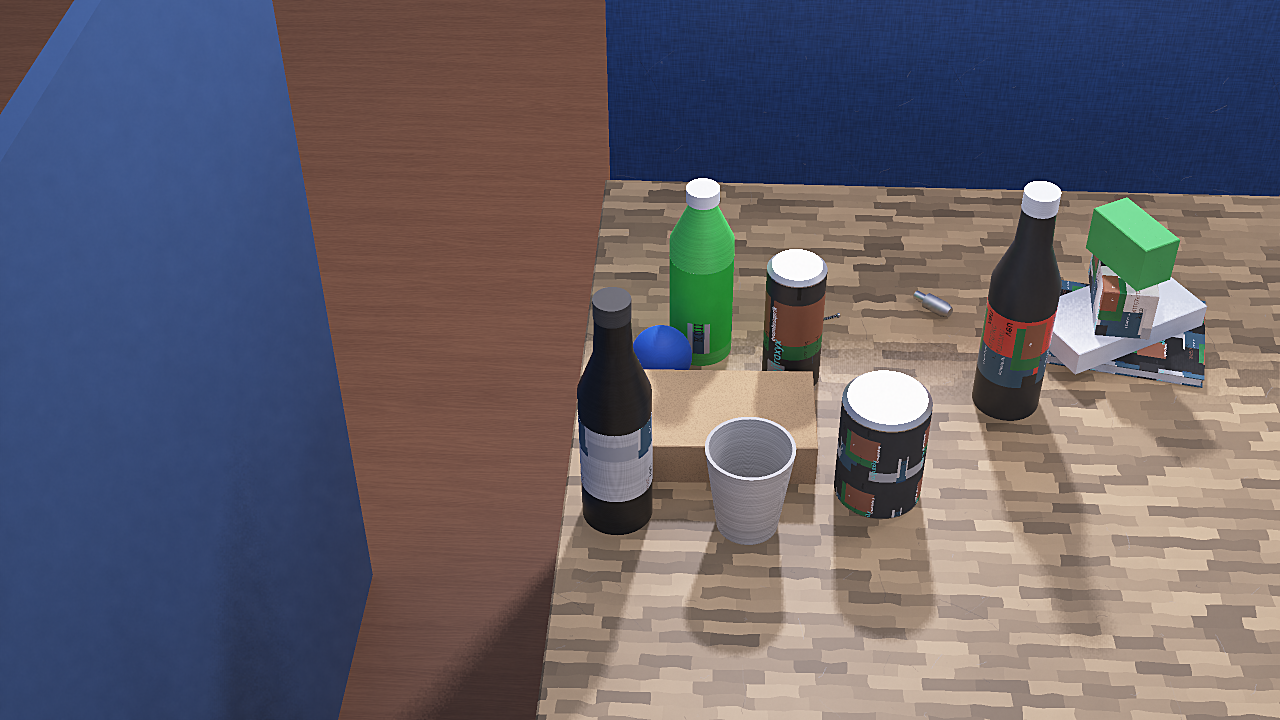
1. camera to the plug seen at (933, 304) distance pls
5.2 feet
2. between pixel (509, 669) and the can seen at (882, 444) which is further from camera
pixel (509, 669)
3. does the camera sit more than 3 feet from the cup seen at (751, 457)
(yes/no)
yes
4. Depth estimate for the bottle seen at (702, 274), please.
4.8 feet
